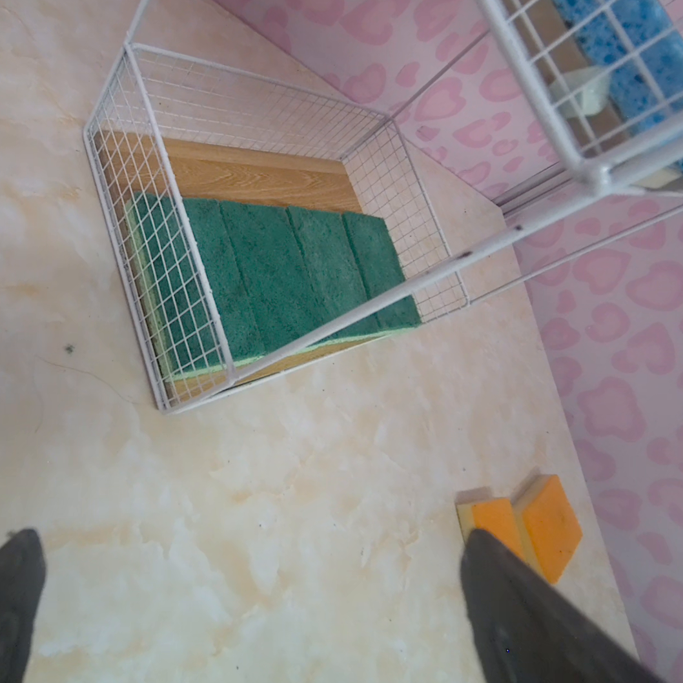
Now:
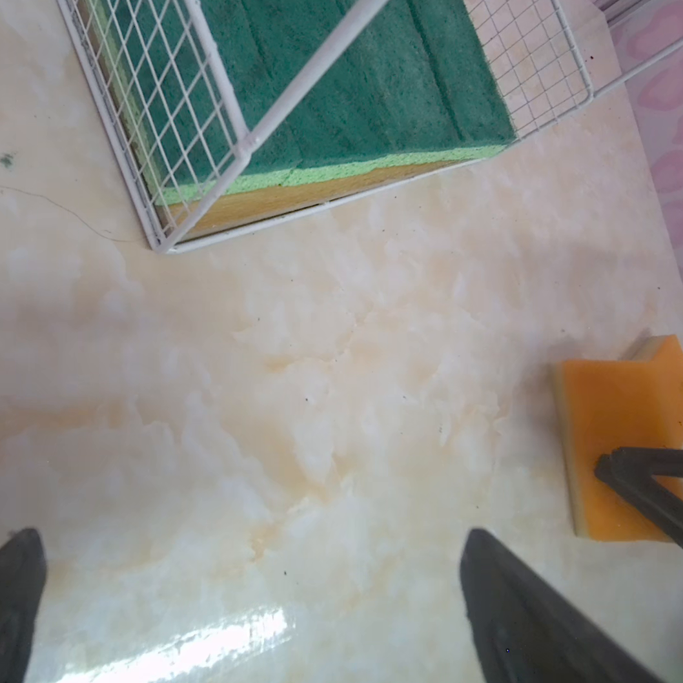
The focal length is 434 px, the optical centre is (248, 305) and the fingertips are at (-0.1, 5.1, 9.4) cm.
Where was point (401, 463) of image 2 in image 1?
[330, 580]
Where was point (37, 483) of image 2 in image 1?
[68, 586]
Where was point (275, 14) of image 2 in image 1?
[252, 248]
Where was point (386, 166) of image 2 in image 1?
[325, 345]
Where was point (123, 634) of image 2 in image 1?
out of view
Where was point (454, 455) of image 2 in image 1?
[372, 574]
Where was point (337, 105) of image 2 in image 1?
[291, 309]
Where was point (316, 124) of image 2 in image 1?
[276, 324]
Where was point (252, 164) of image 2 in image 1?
[231, 357]
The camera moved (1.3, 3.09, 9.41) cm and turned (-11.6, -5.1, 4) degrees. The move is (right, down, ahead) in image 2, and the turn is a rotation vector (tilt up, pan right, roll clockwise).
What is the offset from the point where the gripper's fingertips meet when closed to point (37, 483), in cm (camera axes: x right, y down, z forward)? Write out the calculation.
Match in image 1: (68, 586)
Lens distortion: small
Corrected for the turn = (68, 586) rotated by (11.6, 5.1, -4) degrees = (142, 477)
Shift in x = 142 - 37 = 105 px
Pixels from centre = 142 - 248 = -106 px
Depth = (focal length * move right - pixels from centre * move ahead) / shift = (434 * 1.3 - (-106) * 9.41) / 105 = (564.2 - (-997.46)) / 105 = 1561.66 / 105 = 14.9 cm
Right of the camera ≈ -7.2 cm
Down from the camera ≈ 5.7 cm
Offset = (right, down, depth) - fingertips = (-7.2, 5.7, 14.9) - (-0.1, 5.1, 9.4) = (-7.1, 0.6, 5.5) cm
Between the fingers? no
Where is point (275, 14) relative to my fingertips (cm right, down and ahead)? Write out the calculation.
Match in image 1: (252, 248)
Lens distortion: small, but non-square pixels can throw off triangulation
Estimated depth ≈ 21.9 cm
Right of the camera ≈ 1.4 cm
Down from the camera ≈ -13.8 cm
Offset = (right, down, depth) - fingertips = (1.4, -13.8, 21.9) - (-0.1, 5.1, 9.4) = (1.5, -18.9, 12.5) cm
Between the fingers? no
